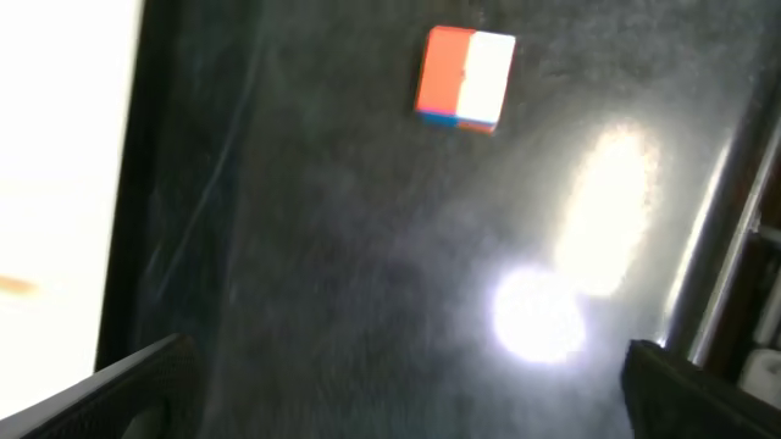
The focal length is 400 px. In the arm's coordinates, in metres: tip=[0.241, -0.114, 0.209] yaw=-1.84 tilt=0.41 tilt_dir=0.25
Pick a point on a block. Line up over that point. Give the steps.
Block: pixel (467, 60)
Where the gripper would land: (450, 228)
Error right in the picture ≈ 0.009 m
Error up in the picture ≈ 0.114 m
Picture right, in the arm's axes = (cos(yaw), sin(yaw)) = (cos(-1.84), sin(-1.84)) = (-0.266, -0.964)
Picture up, in the arm's axes = (-sin(yaw), cos(yaw)) = (0.964, -0.266)
Move = error right × picture right + error up × picture up = 0.009 × (-0.266, -0.964) + 0.114 × (0.964, -0.266) = (0.108, -0.039) m
Target = tip + move = (0.241, -0.114) + (0.108, -0.039) = (0.349, -0.153) m
Distance to move = √(0.108² + (-0.039)²) = 0.115 m
Lined up before moving (within 0.02 m)? 0.115 ≥ 0.02, so no
